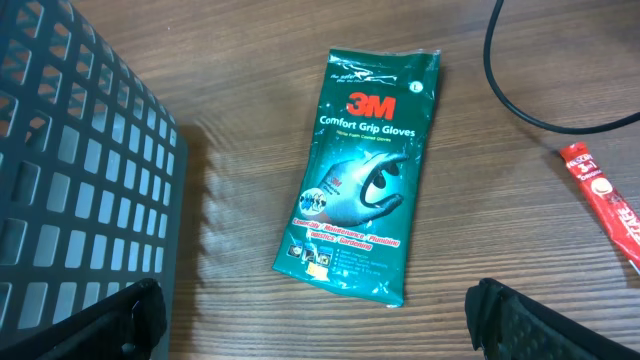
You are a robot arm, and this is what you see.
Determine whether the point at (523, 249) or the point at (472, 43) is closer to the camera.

the point at (523, 249)

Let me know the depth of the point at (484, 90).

38.7 centimeters

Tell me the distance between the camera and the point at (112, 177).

27.7 centimeters

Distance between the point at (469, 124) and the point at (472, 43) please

11.4 centimeters

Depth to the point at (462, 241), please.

34.1 centimeters

